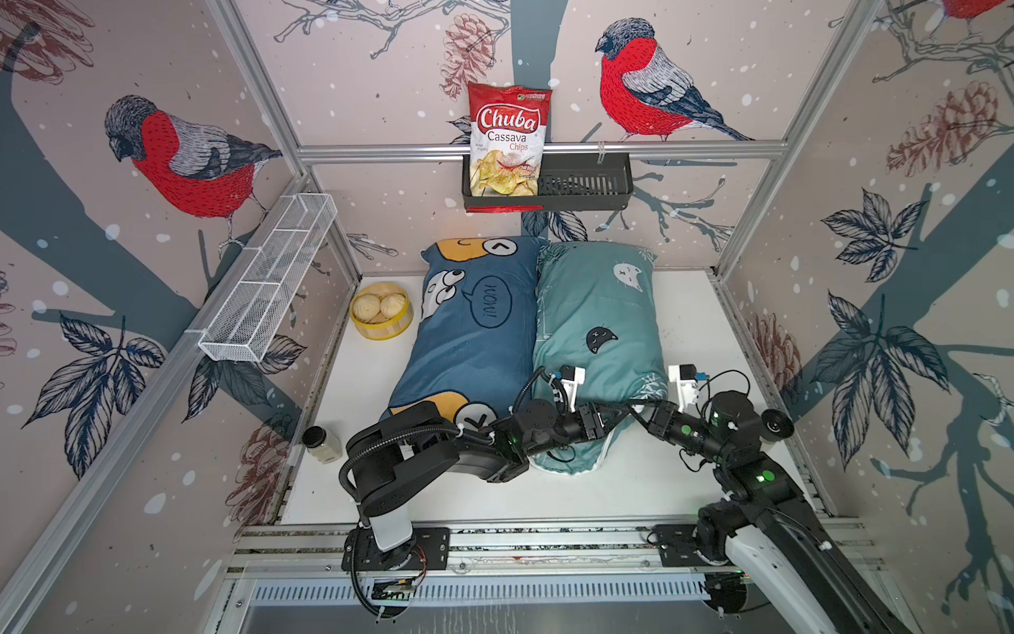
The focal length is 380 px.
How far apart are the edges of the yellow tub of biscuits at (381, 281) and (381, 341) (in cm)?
19.5
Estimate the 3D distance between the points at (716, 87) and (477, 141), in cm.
55.4
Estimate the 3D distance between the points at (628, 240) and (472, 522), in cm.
88.6
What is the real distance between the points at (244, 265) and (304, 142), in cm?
37.6
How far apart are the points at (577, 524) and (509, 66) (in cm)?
98.1
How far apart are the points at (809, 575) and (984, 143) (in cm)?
64.8
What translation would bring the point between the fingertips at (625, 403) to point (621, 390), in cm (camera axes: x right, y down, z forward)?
0.6, -1.7, 4.6
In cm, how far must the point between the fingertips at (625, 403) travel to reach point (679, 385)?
11.0
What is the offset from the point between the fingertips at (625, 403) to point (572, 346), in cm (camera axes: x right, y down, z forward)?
-8.6, -10.0, 12.3
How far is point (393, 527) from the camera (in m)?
0.594
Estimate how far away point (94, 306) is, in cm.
52.6
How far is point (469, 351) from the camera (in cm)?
87.8
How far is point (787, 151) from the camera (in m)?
0.933
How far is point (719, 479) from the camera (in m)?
0.602
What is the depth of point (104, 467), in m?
0.497
